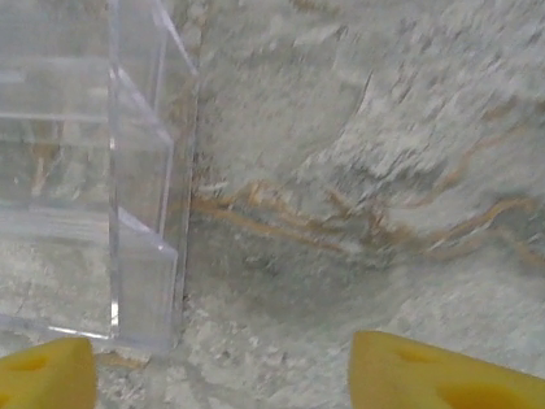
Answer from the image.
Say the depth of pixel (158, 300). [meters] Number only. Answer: 0.16
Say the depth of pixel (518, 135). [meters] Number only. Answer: 0.15
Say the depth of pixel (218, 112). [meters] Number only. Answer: 0.16
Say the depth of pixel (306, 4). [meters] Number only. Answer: 0.16
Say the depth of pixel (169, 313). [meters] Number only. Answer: 0.16
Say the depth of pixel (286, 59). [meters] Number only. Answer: 0.16
